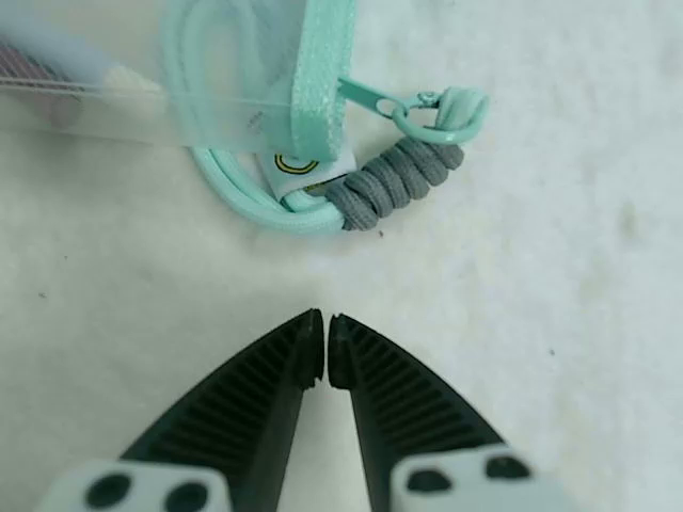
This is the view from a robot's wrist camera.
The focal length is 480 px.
[request] Can you tell how far the surface at <538, 180> is from the camera?
Options: 3.8 cm | 14.5 cm | 7.4 cm
[reply] 14.5 cm
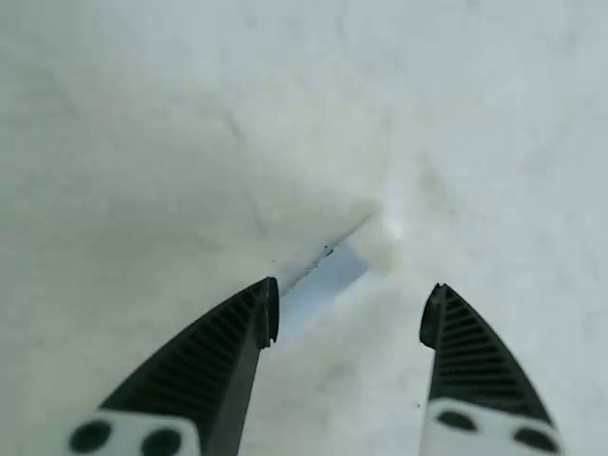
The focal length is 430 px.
[request] Can you tell how far the surface at <568, 69> is from the camera?
Options: 11.5 cm | 24.9 cm
[reply] 11.5 cm
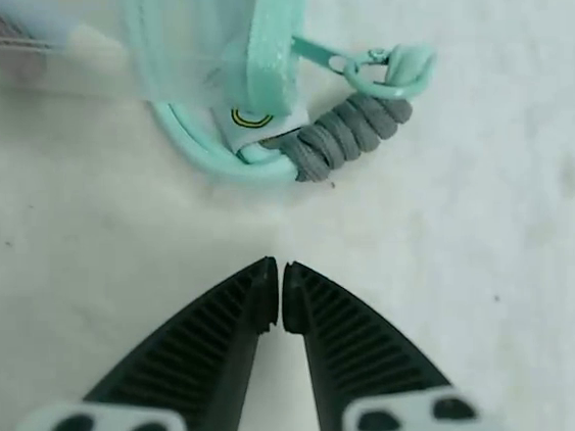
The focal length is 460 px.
[request] Can you tell how far the surface at <255, 43> is from the camera?
Options: 24.0 cm | 12.6 cm
[reply] 12.6 cm
